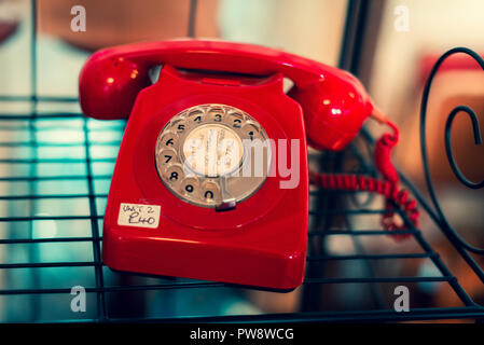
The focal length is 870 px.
> Say how far the white price tag located at (x=139, y=215) is from the red rotary telephone located at (x=209, y=192). Tell me briefly.
Around 5.4 cm.
> Give me the width of the red rotary telephone located at (x=209, y=192), please. Tell me briefly.
21.3 cm or so.
> The white price tag located at (x=139, y=215): how long? Tell me briefly.
Roughly 2.8 cm at its longest.
> What is the longest dimension of the telephone receiver located at (x=308, y=78)? Tell me briefly.
Somewhere around 23.4 cm.
